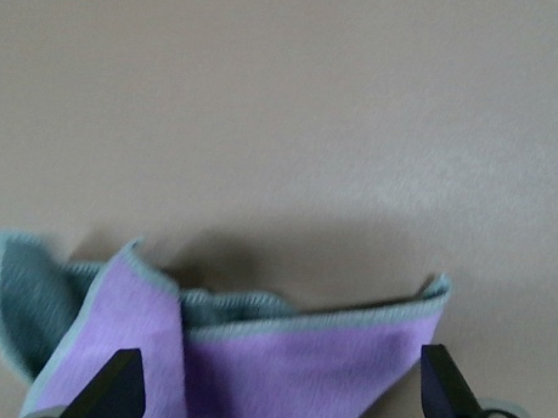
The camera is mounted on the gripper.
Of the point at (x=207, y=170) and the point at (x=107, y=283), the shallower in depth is the point at (x=107, y=283).
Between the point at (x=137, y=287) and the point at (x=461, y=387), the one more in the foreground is the point at (x=461, y=387).
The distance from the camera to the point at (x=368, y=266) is 0.21 m.
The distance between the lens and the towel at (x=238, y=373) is 0.20 m.
